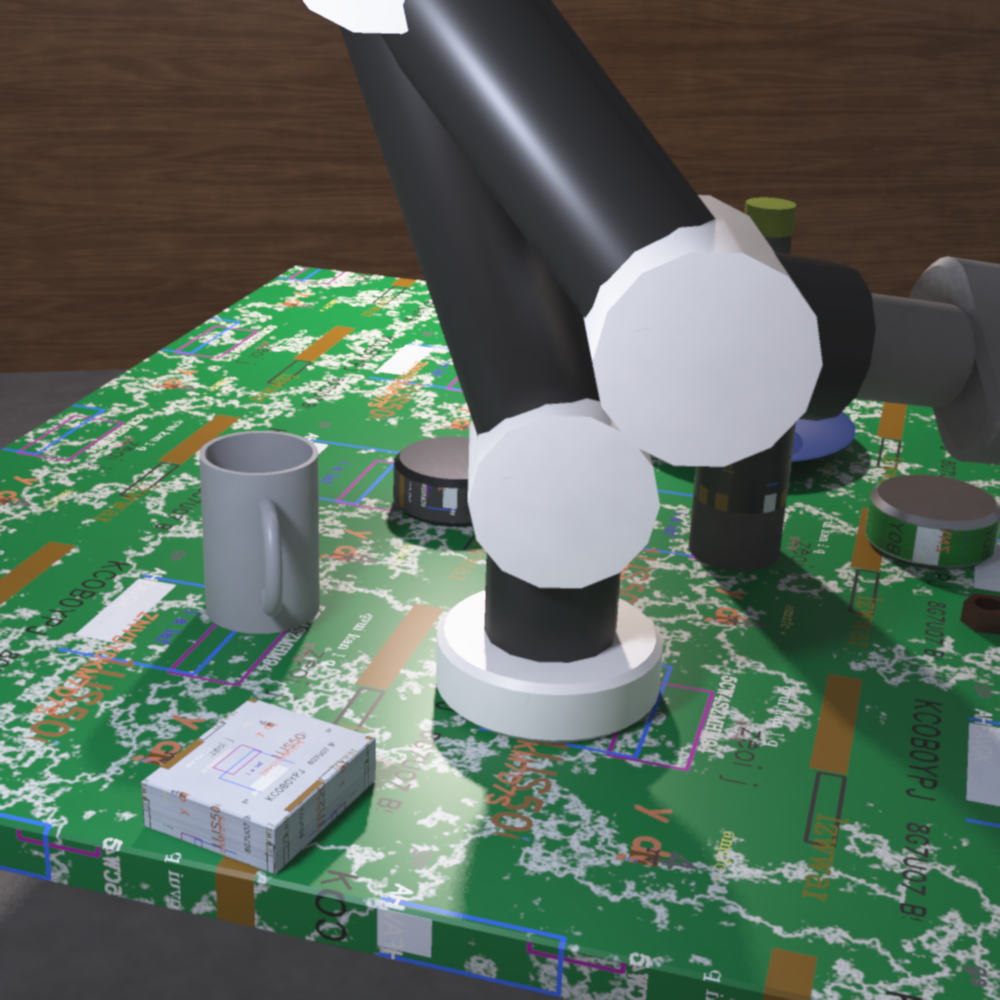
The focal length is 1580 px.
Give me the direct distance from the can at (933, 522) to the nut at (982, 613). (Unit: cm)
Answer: approx 8.8 cm
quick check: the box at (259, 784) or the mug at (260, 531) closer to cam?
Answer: The box, I think.
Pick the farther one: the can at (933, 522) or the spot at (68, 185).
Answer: The spot at (68, 185), I'd say.
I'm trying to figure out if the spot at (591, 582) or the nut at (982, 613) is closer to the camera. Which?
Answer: The spot at (591, 582).
